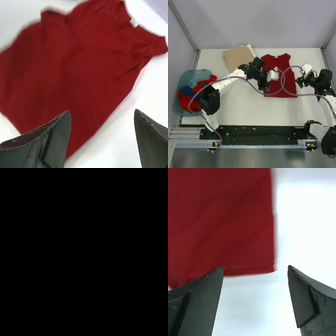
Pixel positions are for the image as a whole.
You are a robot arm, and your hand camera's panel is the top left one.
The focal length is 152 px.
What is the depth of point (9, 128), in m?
0.265
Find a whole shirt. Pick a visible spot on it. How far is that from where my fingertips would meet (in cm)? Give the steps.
Where the fingertips would meet: at (103, 114), depth: about 14.9 cm
Whole shirt: at (72, 66), depth: about 32.2 cm
Forward = object depth - fingertip depth = 32.2 - 14.9 = 17.3 cm
Right of the fingertips: about -7.0 cm
Down from the fingertips: about -8.0 cm
Straight-line distance = sqrt(forward^2 + right^2 + down^2) = sqrt(17.3^2 + (-7.0)^2 + (-8.0)^2) = 20.3 cm
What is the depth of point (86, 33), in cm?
36.0
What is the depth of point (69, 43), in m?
0.336
